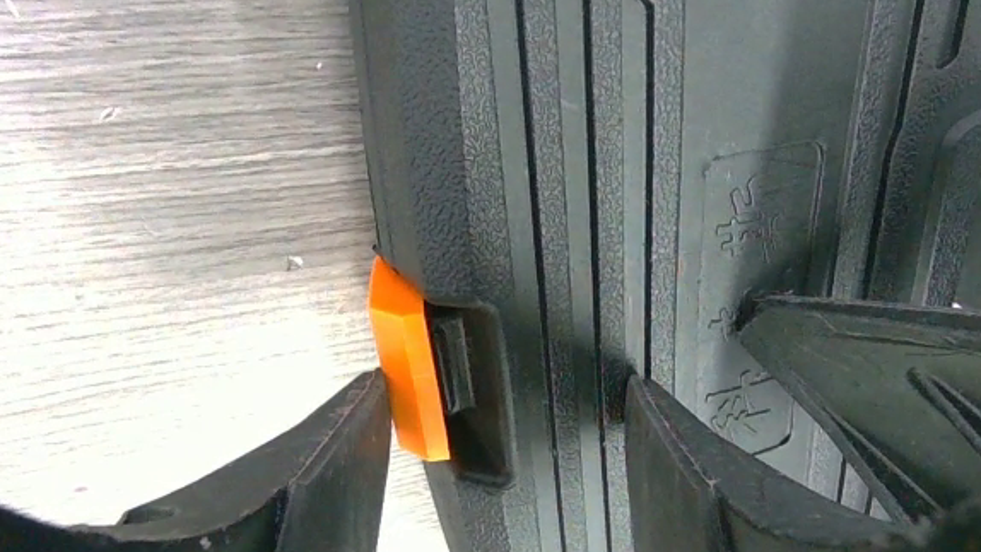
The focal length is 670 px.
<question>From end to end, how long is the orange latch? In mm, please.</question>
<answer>41 mm</answer>
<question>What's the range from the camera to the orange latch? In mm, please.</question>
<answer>127 mm</answer>
